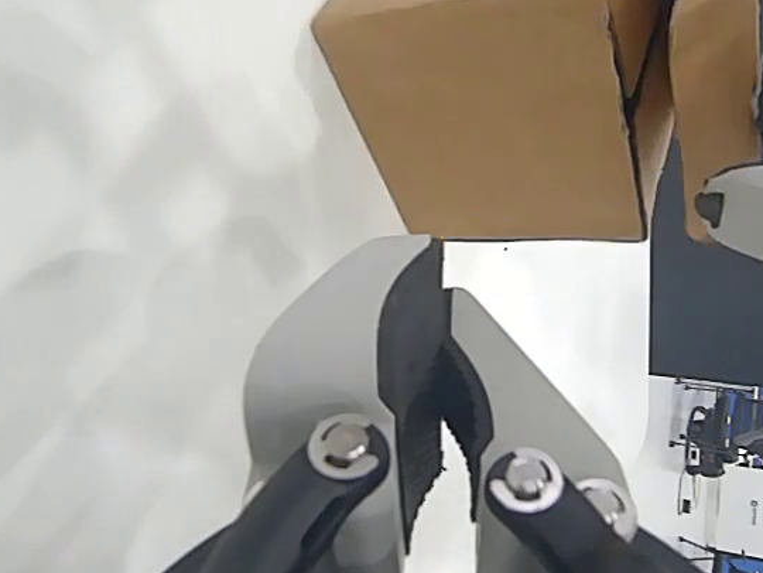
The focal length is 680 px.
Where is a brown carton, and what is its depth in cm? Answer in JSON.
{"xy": [498, 57], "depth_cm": 17.4}
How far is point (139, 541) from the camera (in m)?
0.146
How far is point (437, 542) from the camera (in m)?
0.269
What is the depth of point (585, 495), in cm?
8.6
